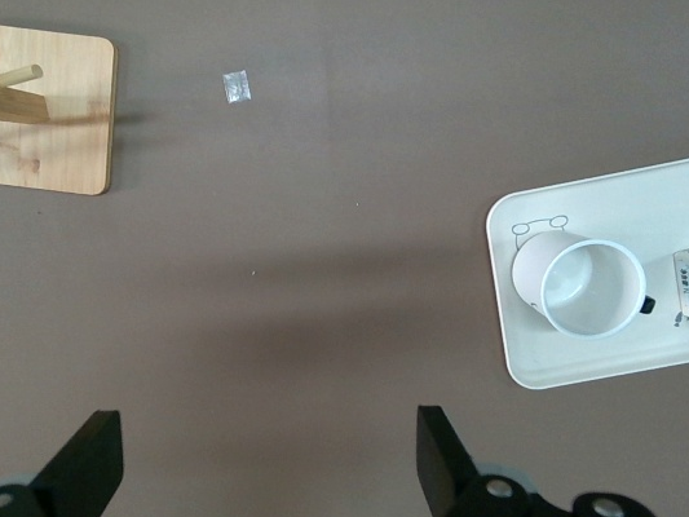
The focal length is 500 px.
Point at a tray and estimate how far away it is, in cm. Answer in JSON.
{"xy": [652, 208], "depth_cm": 52.5}
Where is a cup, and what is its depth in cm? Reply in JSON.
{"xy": [582, 282], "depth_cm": 53.8}
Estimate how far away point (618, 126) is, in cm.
51.4
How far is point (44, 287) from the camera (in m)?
0.55
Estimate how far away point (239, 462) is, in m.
0.57
